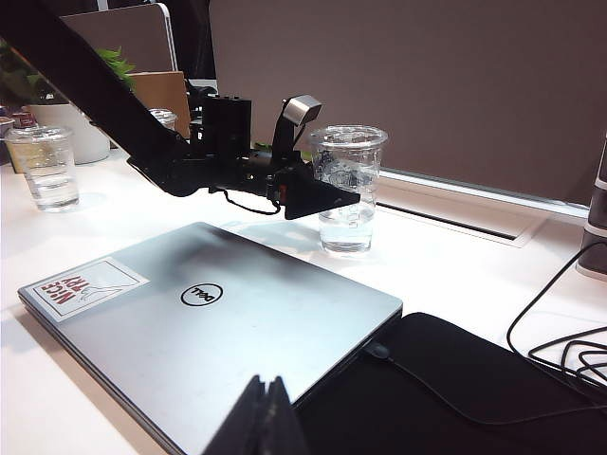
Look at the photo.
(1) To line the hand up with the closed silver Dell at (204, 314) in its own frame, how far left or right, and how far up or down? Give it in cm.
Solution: left: 9.1 centimetres, then down: 19.2 centimetres
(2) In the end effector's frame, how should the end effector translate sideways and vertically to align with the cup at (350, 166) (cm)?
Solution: right: 4.7 centimetres, then down: 11.2 centimetres
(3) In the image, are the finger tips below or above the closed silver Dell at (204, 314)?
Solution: below
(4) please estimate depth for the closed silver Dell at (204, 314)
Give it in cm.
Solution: 39.3 centimetres
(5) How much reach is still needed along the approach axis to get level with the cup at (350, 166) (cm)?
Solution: 38.3 centimetres
